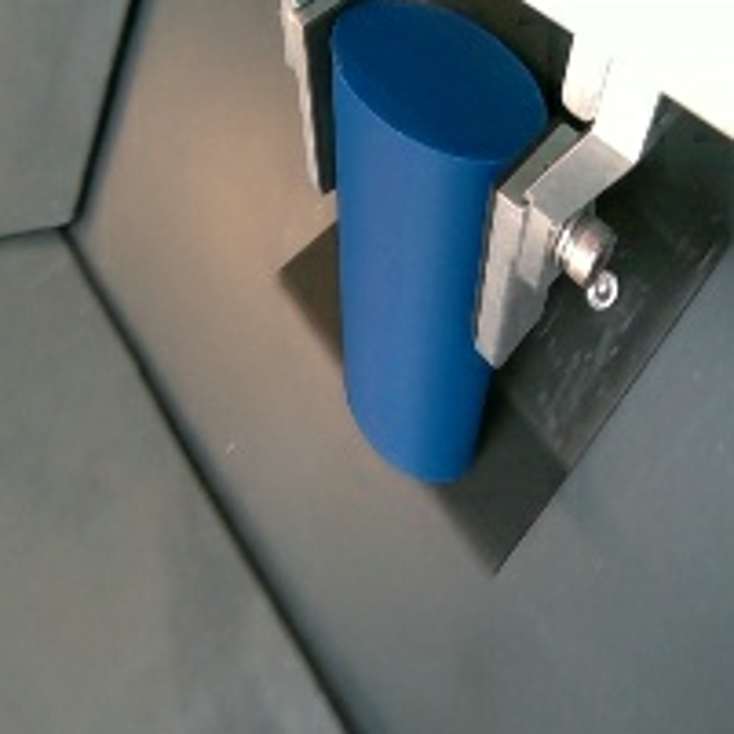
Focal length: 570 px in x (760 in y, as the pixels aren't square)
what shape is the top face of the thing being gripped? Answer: a flat oval
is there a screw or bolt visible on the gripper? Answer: yes, there's a shiny metal one on the right-hand jaw.
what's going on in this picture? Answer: a robot gripper with metal jaws is holding a smooth blue peg over a dark grey surface with a shadow falling across it.
How far from the peg near (421,319) is the spot at pixel (104,16)? Reply in plain English. Answer: The real-world distance between the spot at pixel (104,16) and the peg near (421,319) is approximately 27.0 cm.
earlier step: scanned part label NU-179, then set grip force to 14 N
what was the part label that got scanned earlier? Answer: NU-179
